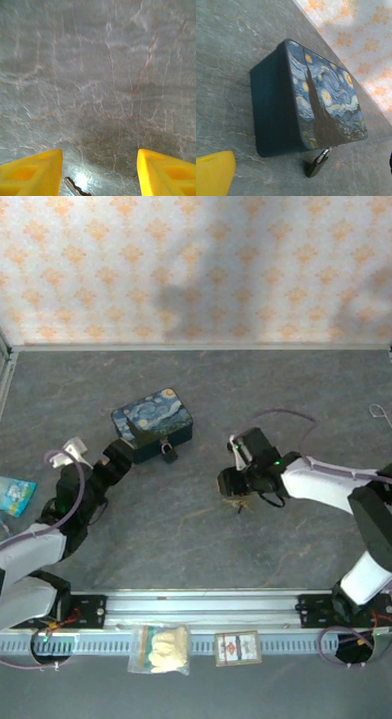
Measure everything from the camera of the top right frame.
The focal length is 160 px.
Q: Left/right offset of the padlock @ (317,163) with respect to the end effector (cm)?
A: right: 0.6
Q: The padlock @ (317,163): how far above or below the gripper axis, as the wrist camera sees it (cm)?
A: down: 10.4
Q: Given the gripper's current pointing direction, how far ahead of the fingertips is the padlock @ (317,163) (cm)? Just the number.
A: 9.0
